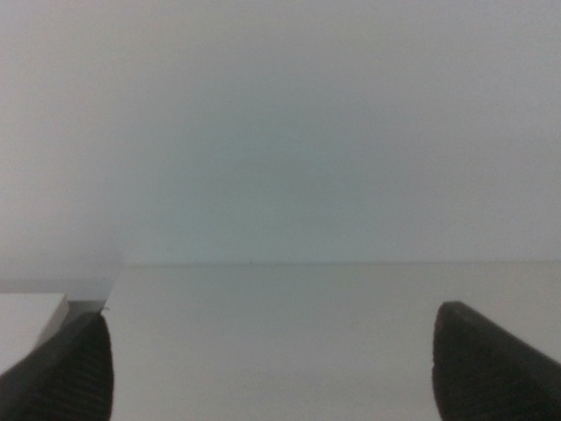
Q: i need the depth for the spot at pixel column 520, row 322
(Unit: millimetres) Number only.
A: 587
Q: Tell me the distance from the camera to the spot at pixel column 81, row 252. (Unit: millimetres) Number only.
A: 676
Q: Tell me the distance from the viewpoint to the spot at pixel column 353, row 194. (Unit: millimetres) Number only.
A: 647
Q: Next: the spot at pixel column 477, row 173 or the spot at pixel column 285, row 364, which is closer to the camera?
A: spot at pixel column 285, row 364
